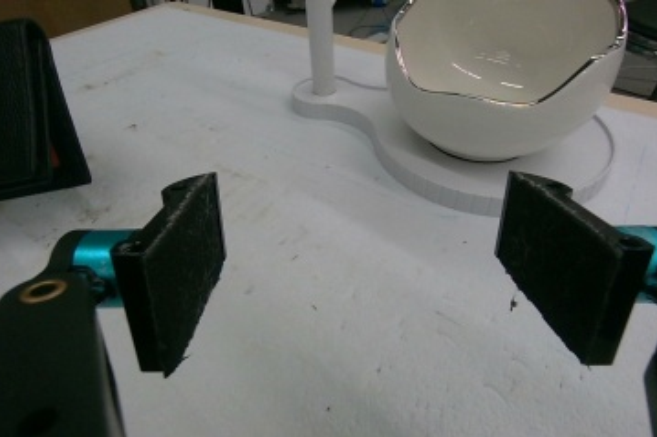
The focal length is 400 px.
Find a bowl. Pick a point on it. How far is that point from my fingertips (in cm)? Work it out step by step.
Where the fingertips would meet: at (360, 242), depth ≈ 11.2 cm
Bowl: at (507, 74), depth ≈ 28.5 cm
Ahead = object depth - fingertip depth = 28.5 - 11.2 = 17.3 cm
Right of the fingertips ≈ 12.0 cm
Down from the fingertips ≈ -11.1 cm
Total distance = √(ahead² + right² + down²) = √(17.3² + 12.0² + (-11.1)²) = 23.8 cm
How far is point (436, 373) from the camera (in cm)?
17.6
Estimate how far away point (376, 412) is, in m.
0.166
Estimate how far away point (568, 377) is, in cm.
17.1
